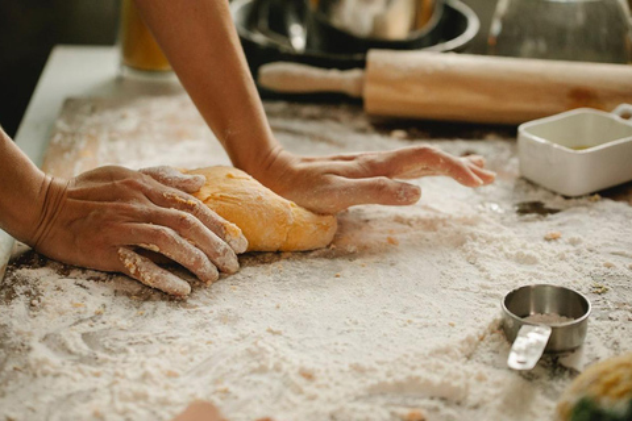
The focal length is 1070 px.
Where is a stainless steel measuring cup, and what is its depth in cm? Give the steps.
Pixel: (543, 322)
Edges: (510, 341), (587, 299)
Size in pixels = √((587 - 510)² + (341 - 299)²) = 88 px
Actual size ≈ 5.9 cm
Distance from the camera = focal length × actual size / size in pixels = 1070 × 5.9 / 88 = 71.7 cm
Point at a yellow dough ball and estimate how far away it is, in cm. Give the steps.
Pixel: (263, 212)
Edges: (187, 171), (327, 245)
Size in pixels = √((327 - 187)² + (245 - 171)²) = 158 px
Actual size ≈ 12.2 cm
Distance from the camera = focal length × actual size / size in pixels = 1070 × 12.2 / 158 = 82.6 cm
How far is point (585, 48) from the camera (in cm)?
114.5
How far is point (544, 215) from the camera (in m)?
0.897
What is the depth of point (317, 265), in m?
0.818
